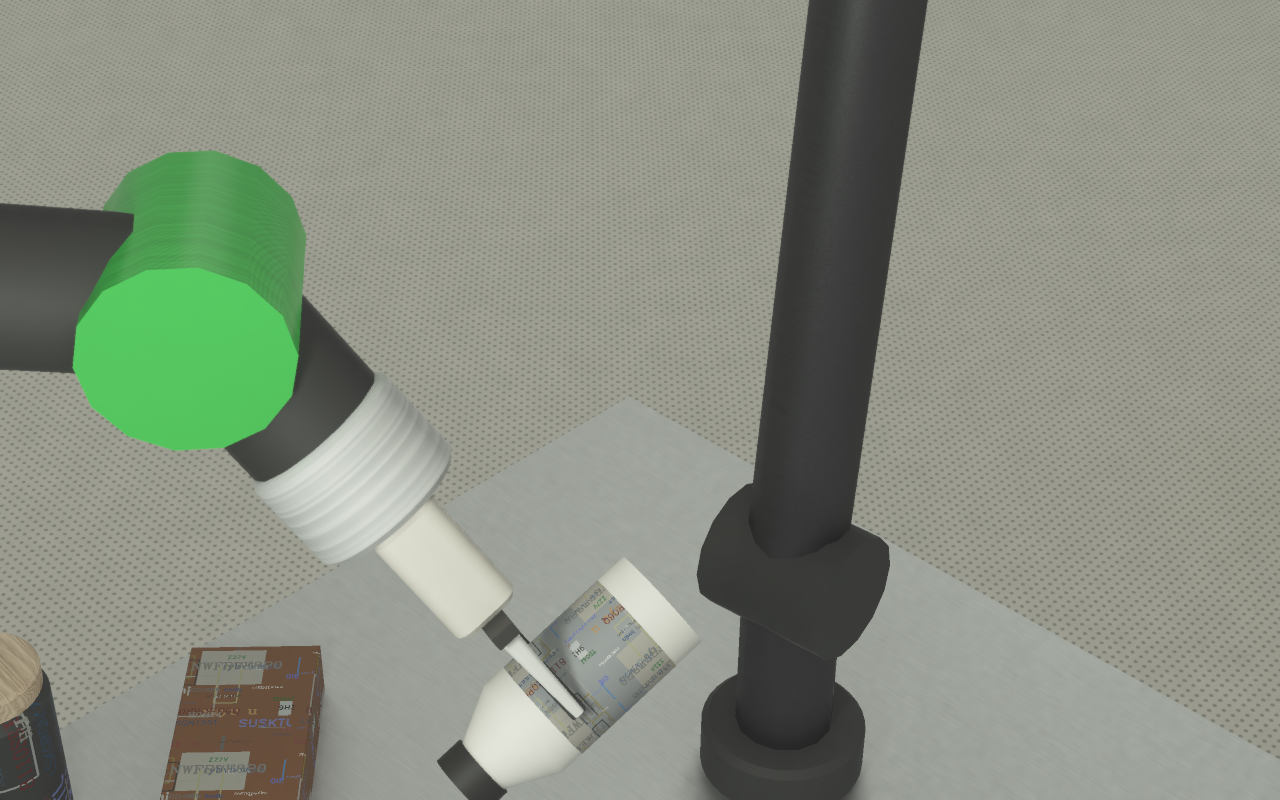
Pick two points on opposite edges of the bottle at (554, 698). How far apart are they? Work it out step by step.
Real span ≈ 11.7 cm
Opposite edges: (458, 788), (664, 598)
Span in the image = sqrt((664 - 458)^2 + (788 - 598)^2) = 280 px
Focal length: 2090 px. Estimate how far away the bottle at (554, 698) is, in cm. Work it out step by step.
Distance = focal length * real span / span in the image = 2090 * 11.7 / 280 = 87.3 cm
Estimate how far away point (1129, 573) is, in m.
2.751
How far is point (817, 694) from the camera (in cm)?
115.9
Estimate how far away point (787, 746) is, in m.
1.176
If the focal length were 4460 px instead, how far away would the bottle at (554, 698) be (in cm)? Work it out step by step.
Distance = focal length * real span / span in the image = 4460 * 11.7 / 280 = 186.4 cm
